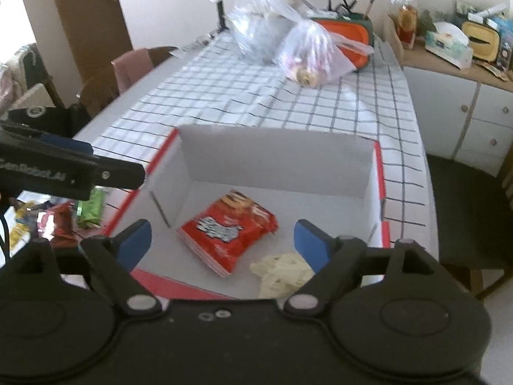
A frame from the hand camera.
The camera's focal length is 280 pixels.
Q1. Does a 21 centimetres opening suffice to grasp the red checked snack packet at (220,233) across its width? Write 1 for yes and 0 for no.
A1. 1

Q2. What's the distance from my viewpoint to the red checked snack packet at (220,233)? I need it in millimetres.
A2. 334 millimetres

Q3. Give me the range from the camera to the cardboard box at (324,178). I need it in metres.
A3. 0.363 metres

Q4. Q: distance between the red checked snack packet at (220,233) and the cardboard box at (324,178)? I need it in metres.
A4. 0.161 metres

